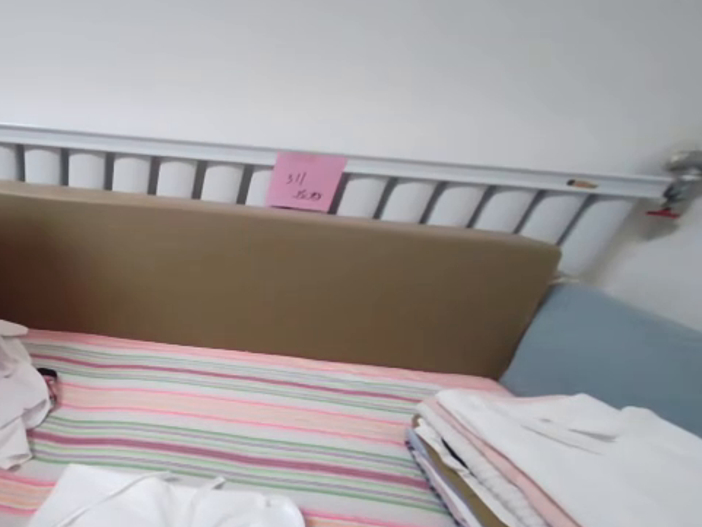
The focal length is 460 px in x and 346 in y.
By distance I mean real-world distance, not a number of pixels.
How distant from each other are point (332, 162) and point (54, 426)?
0.826 meters

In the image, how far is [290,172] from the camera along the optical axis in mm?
995

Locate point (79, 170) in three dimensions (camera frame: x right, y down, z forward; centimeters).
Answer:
(-56.2, -28.5, 90.0)

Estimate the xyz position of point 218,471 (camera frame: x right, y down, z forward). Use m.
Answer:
(-0.151, 0.347, 0.534)

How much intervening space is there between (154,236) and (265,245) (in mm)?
217

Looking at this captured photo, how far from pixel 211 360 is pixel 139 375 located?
158 millimetres

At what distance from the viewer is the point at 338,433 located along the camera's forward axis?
713mm

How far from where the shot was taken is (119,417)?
1.908 ft

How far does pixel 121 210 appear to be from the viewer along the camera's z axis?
815 millimetres

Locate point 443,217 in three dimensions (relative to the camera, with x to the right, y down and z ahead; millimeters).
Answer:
(173, -125, 1174)

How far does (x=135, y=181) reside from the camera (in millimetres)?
946

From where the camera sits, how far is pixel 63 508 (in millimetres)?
368

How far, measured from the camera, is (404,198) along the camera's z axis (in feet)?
3.689

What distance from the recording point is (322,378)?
87.6 centimetres

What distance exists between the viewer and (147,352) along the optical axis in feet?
2.616
